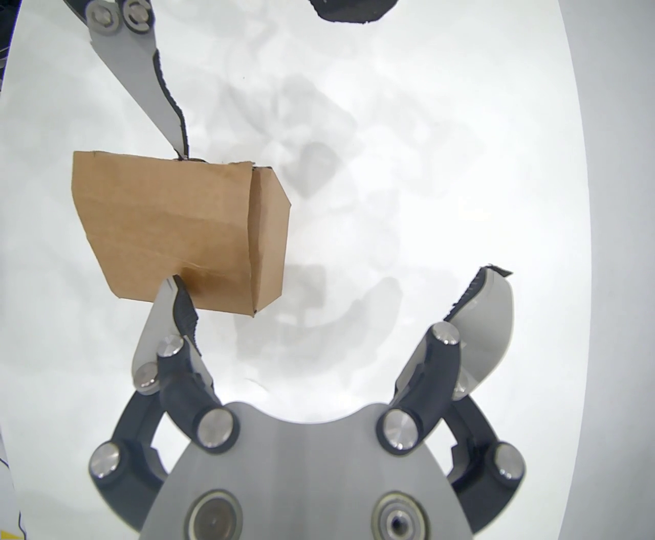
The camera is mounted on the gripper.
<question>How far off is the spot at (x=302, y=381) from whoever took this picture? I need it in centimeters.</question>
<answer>21.2 centimeters.</answer>
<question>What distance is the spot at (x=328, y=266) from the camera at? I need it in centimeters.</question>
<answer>21.1 centimeters.</answer>
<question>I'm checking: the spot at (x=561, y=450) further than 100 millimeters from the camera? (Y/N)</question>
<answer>Y.</answer>
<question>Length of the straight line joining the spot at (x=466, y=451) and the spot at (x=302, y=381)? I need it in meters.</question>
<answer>0.162 meters.</answer>
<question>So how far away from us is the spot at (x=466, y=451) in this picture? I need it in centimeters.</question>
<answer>6.9 centimeters.</answer>
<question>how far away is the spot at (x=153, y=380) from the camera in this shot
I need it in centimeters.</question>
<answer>7.2 centimeters.</answer>
